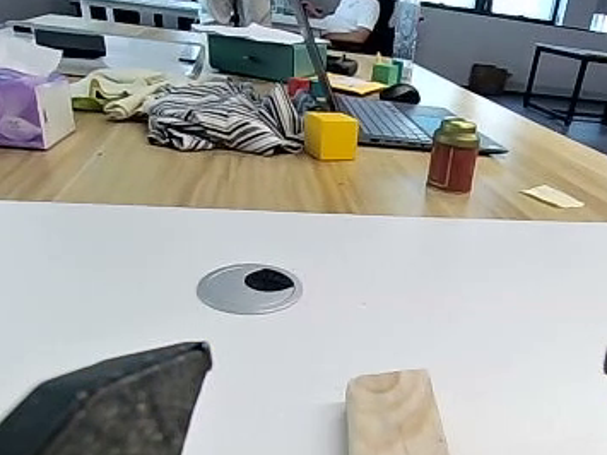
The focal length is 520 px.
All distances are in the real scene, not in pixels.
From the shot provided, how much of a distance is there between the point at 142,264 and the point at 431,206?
0.943 ft

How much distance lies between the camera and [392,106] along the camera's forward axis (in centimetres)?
93.9

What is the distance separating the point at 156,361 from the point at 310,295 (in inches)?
8.97

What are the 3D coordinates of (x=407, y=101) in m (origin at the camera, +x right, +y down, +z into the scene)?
(0.208, -0.246, 1.051)

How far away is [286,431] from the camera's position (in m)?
0.20

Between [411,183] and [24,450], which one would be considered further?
[411,183]

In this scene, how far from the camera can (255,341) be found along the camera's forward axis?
26.3 centimetres

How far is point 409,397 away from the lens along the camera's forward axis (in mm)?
194

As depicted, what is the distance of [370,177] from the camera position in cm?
58.2

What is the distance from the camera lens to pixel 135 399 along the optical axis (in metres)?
0.07

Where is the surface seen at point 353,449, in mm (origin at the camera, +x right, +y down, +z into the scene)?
(17, 77, 172)

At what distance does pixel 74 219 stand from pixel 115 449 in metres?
0.34

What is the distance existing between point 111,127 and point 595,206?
562mm

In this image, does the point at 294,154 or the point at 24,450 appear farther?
the point at 294,154

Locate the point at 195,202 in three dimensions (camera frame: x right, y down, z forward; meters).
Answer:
(-0.090, -0.019, 0.475)

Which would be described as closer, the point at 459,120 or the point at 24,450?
the point at 24,450

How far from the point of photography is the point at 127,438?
7.1cm

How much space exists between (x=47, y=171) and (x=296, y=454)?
412mm

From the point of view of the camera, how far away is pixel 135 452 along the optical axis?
0.239 ft

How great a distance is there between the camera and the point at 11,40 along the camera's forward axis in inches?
24.95

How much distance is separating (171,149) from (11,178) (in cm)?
16.8
